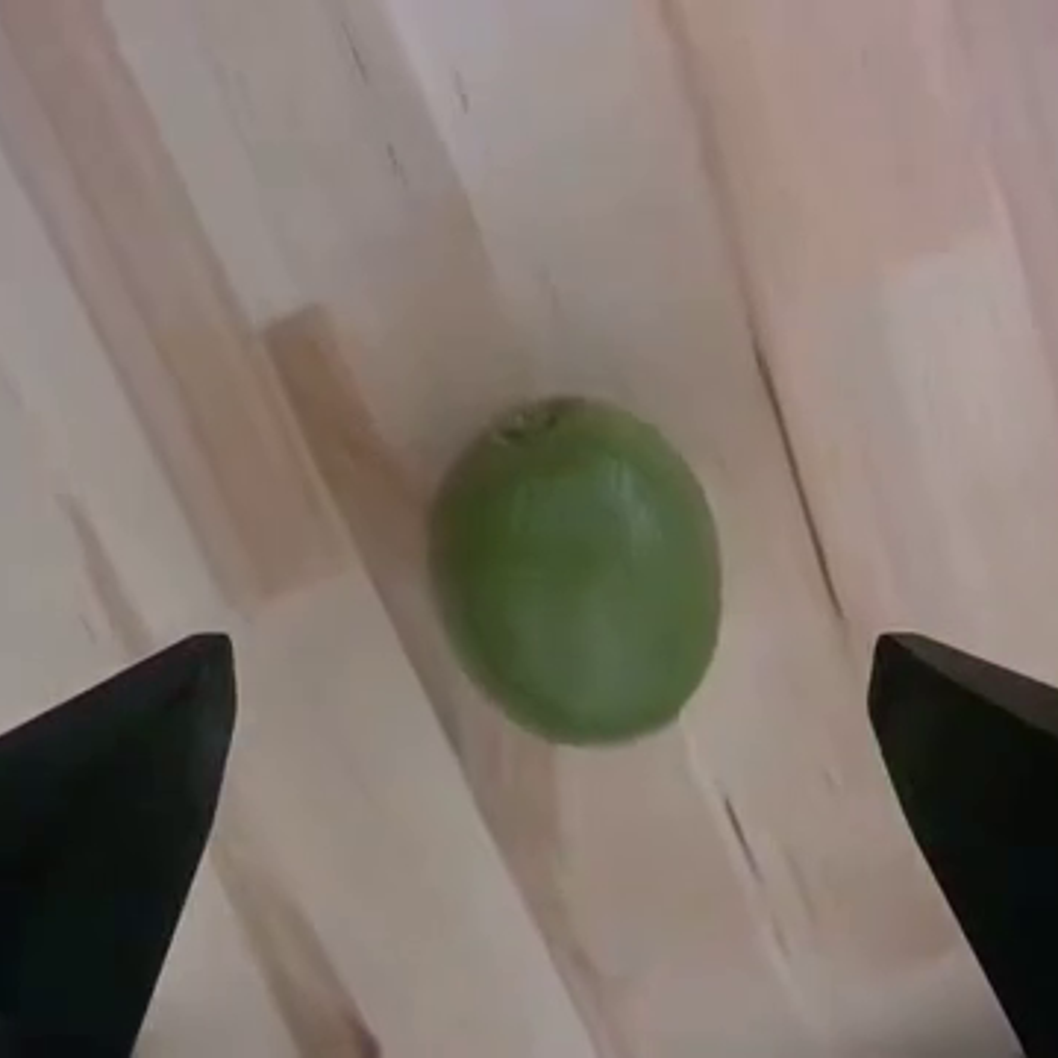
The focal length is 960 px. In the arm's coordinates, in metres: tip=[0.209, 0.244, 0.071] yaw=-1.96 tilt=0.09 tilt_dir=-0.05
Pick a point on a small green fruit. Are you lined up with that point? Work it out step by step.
Small green fruit: at (571, 518)
Going straight down, the gripper lands at: (566, 580)
Gap right in the image ≈ 0.001 m
Gap up in the image ≈ 0.008 m
Image right, in the arm's axes = (cos(yaw), sin(yaw)) = (cos(-1.96), sin(-1.96)) = (-0.379, -0.925)
Image up, in the arm's axes = (-sin(yaw), cos(yaw)) = (0.925, -0.379)
Move = gap right × image right + gap up × image up = 0.001 × (-0.379, -0.925) + 0.008 × (0.925, -0.379) = (0.007, -0.004) m
New position = tip + move = (0.209, 0.244) + (0.007, -0.004) = (0.216, 0.240) m
Distance to move = √(0.007² + (-0.004)²) = 0.008 m
Lined up (within 0.02 m)? 0.008 < 0.02, so yes
